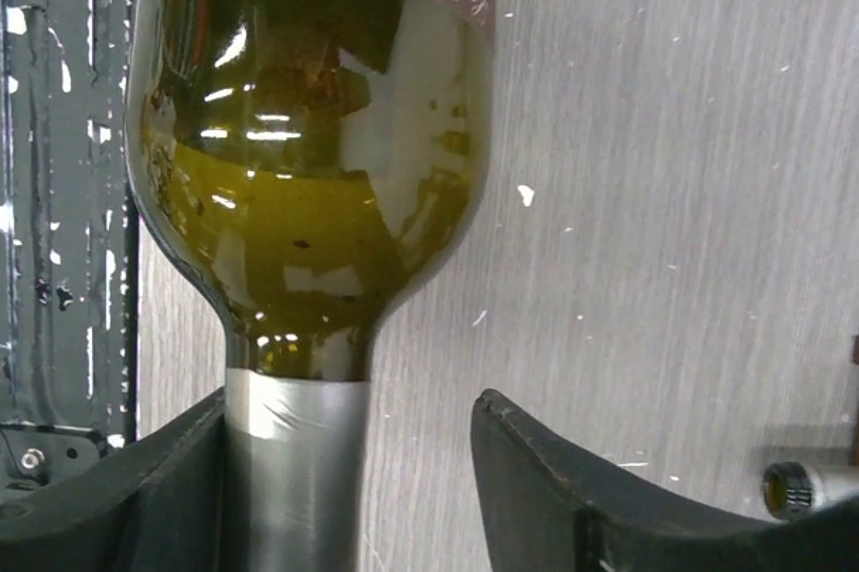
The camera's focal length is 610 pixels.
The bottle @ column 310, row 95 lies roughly 7.6 cm from the fingertips.
